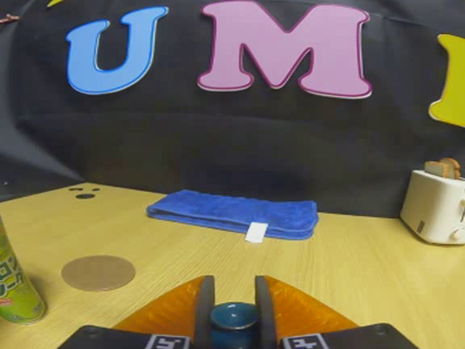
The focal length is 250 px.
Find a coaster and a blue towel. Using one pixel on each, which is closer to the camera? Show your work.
Coaster: at (94, 273), depth ≈ 25.7 cm
Blue towel: at (227, 212), depth ≈ 49.2 cm
Depths: 25.7 < 49.2
Closer: coaster
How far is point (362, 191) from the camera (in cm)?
51.0
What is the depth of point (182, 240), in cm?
39.3
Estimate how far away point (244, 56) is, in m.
0.416
